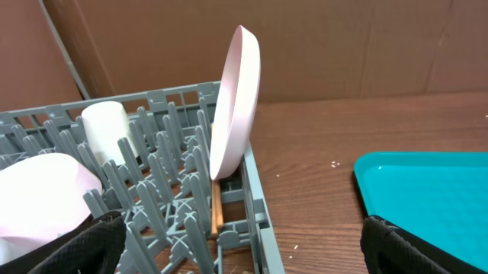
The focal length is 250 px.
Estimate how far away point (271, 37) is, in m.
0.544
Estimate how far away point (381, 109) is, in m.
0.520
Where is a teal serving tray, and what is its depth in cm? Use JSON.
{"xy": [424, 187], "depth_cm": 31.9}
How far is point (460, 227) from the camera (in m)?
0.265
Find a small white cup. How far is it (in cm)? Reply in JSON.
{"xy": [104, 116], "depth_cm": 35.5}
